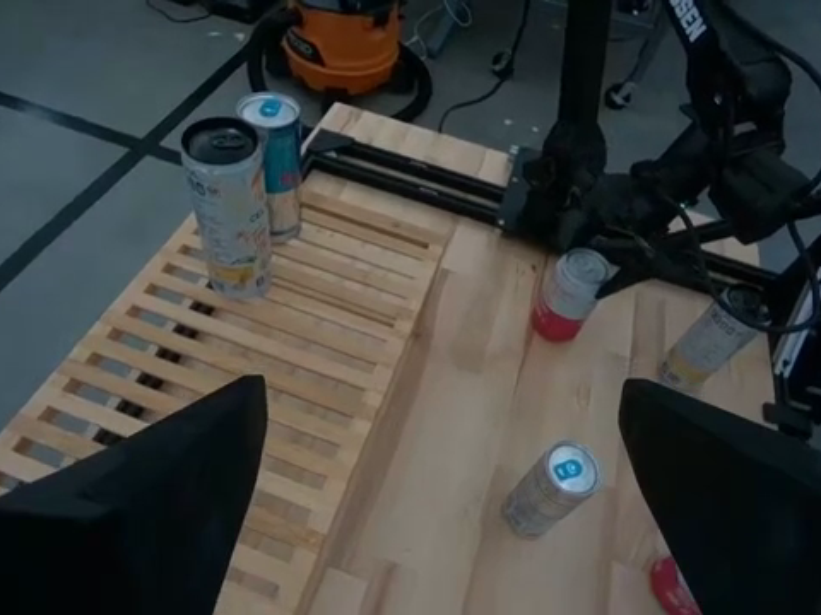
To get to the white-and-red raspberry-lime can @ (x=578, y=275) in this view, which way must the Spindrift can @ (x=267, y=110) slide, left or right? right
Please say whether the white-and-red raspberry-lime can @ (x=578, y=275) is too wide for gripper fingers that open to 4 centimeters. Yes
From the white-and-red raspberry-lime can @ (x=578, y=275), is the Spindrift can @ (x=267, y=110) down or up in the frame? up
